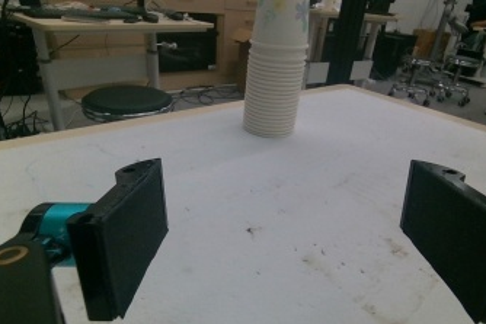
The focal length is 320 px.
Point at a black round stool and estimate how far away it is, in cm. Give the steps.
Position in the image: (114, 103)
Opposite edges: (82, 103), (170, 103)
Size in pixels = 170 − 82 = 88 px
Actual size ≈ 29.5 cm
Depth = focal length × actual size / size in pixels = 320 × 29.5 / 88 = 107.3 cm
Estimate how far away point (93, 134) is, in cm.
38.0
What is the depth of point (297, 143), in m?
0.41
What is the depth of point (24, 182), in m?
0.28
